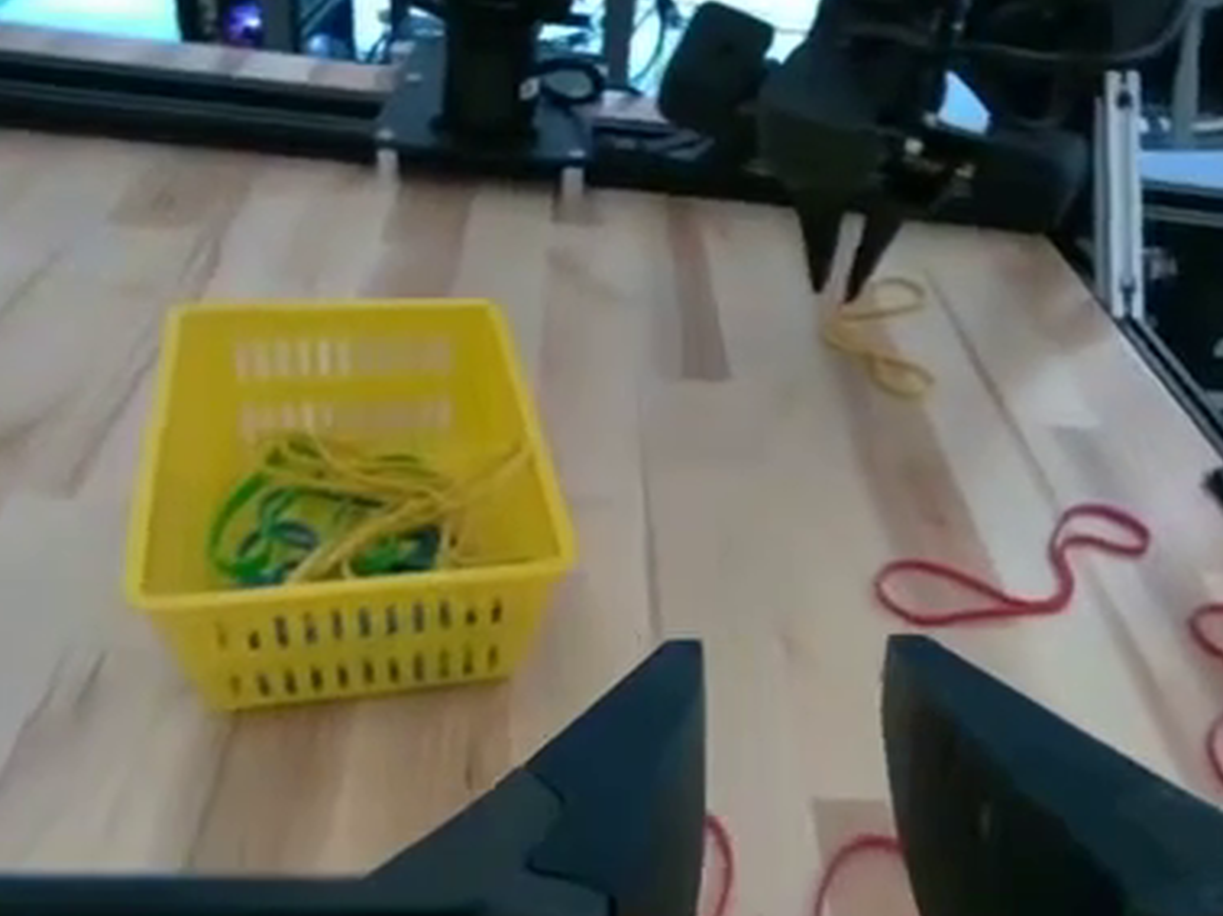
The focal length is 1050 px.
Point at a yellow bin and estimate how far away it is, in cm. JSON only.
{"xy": [373, 373], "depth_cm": 38.9}
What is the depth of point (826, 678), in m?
0.346
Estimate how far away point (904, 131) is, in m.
0.414
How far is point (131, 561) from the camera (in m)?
0.262
